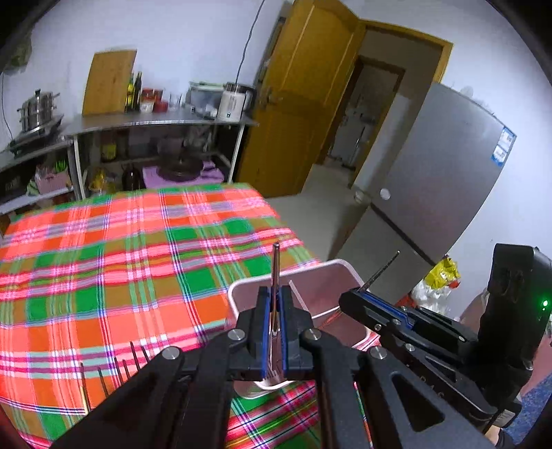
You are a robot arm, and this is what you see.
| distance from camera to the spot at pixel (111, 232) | 32.9 cm |
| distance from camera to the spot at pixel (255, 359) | 6.4 cm |
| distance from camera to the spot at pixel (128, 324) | 22.4 cm |
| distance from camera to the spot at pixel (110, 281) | 25.2 cm |
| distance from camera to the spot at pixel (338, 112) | 272.2 cm |
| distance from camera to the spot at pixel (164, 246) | 33.5 cm |
